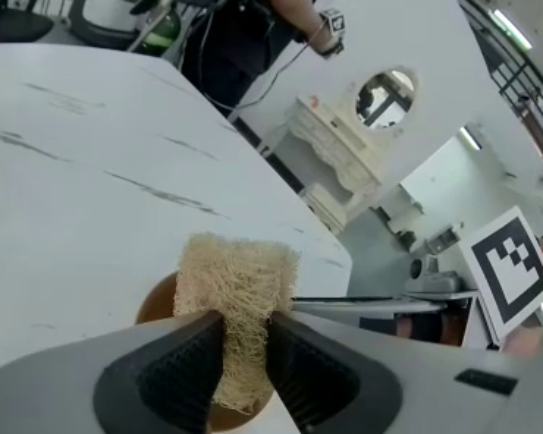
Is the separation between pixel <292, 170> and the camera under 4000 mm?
Yep.

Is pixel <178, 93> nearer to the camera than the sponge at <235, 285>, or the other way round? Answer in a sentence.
That would be the sponge at <235, 285>.

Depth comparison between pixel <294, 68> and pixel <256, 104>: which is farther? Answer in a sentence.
Pixel <256, 104> is farther.

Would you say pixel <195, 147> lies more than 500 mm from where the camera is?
Nope.

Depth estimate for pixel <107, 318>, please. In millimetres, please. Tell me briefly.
About 137 mm.

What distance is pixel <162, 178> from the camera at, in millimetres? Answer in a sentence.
The depth is 255 mm.

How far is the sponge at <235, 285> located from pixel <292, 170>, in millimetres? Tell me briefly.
2130 mm

